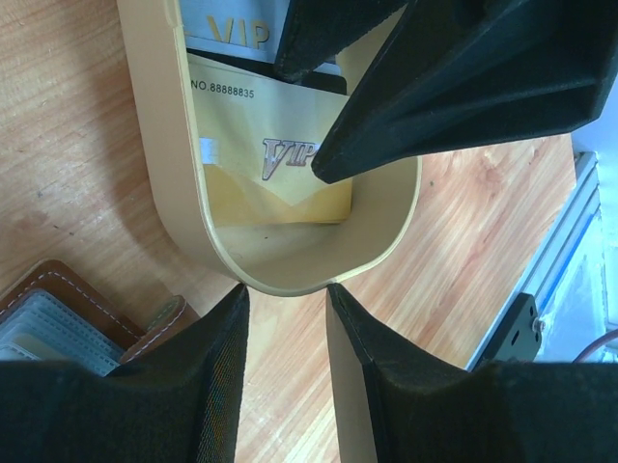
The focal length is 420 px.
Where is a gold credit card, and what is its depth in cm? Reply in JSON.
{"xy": [265, 118], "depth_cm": 15.6}
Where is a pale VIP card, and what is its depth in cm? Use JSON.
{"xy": [234, 28], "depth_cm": 14.8}
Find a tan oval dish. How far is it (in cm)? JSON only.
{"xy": [288, 259], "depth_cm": 16.7}
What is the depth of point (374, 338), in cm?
9.1
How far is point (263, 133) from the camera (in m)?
0.156
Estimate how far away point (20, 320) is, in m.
0.112
